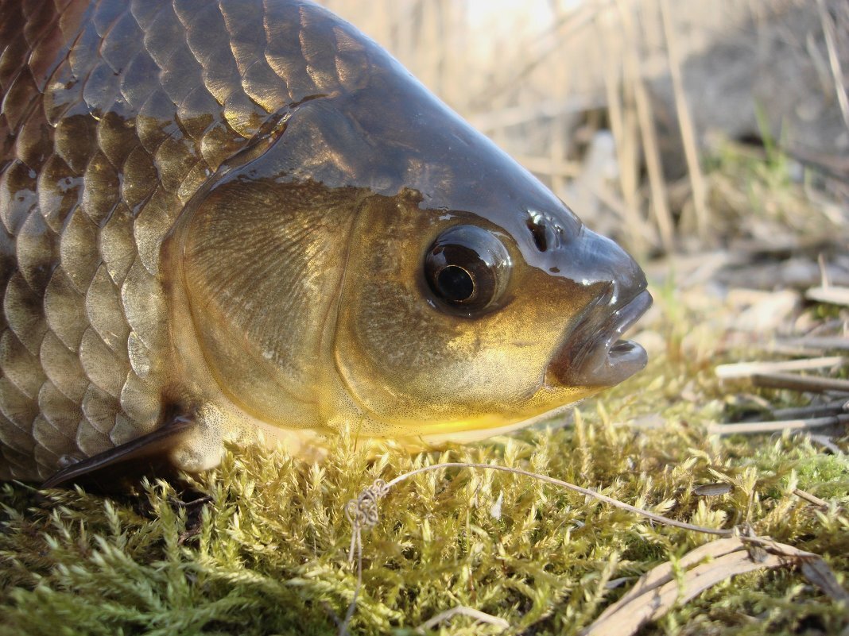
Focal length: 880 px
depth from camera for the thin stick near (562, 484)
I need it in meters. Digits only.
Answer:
0.133
